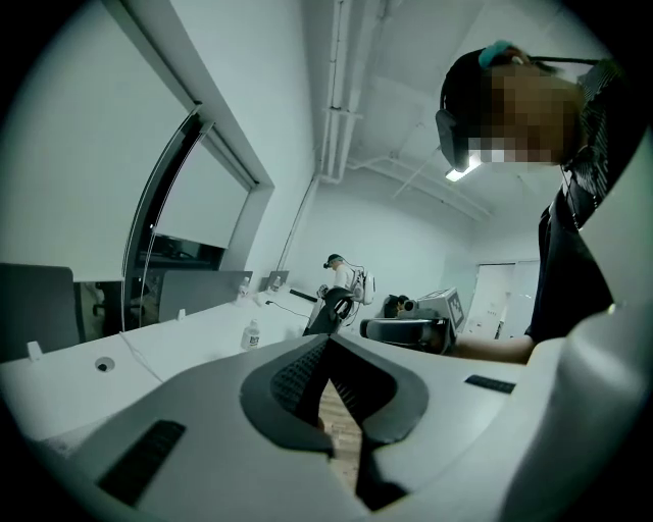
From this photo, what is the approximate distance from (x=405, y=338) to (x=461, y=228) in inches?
151.99

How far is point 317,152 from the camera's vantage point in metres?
2.012

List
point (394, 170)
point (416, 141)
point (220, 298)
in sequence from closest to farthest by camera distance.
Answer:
1. point (220, 298)
2. point (416, 141)
3. point (394, 170)

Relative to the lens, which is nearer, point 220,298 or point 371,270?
point 220,298

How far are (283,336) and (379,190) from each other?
111.18 inches

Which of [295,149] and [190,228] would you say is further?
[295,149]

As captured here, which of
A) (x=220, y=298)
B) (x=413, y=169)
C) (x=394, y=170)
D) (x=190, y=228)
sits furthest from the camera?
(x=394, y=170)

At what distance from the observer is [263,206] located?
1226 mm

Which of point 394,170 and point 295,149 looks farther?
point 394,170

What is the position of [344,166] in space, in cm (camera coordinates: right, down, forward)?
(28.6, -144.2, 212.0)

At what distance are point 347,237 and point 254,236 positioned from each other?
169.6 centimetres

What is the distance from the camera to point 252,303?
1.200 meters

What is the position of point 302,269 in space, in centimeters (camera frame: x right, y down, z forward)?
(-38.1, 13.2, 255.9)

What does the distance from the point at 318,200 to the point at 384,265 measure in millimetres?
1616

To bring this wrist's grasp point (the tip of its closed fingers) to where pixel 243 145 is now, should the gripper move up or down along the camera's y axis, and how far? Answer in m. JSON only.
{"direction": "up", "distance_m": 0.754}

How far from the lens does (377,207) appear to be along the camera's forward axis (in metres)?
2.633

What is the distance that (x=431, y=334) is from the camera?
0.187 m

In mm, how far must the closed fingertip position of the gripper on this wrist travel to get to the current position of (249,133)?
1048

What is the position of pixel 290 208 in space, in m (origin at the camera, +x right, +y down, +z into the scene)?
(-0.450, -0.685, 1.901)

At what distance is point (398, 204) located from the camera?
2647 mm

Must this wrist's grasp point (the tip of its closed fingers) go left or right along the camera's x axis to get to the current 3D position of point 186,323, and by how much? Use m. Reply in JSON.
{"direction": "left", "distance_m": 0.671}

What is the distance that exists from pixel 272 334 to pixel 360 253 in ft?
6.755

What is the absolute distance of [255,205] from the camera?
4.018 feet

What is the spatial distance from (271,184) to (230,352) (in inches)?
49.25

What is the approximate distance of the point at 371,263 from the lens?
259.3 cm

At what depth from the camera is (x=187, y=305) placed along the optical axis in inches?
23.65

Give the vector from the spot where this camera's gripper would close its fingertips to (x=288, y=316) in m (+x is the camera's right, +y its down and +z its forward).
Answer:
(-0.314, 0.399, 1.108)
